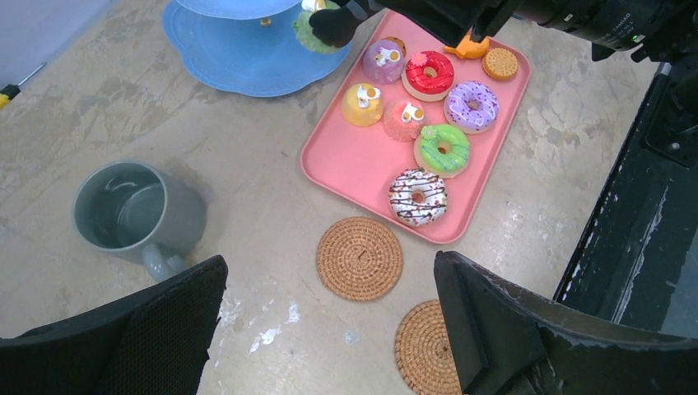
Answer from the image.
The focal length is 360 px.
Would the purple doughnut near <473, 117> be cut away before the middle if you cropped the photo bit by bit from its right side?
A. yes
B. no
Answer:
A. yes
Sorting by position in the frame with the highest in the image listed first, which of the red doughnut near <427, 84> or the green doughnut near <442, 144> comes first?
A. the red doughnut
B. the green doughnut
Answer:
A. the red doughnut
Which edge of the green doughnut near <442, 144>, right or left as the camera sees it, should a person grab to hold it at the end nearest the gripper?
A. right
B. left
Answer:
B. left
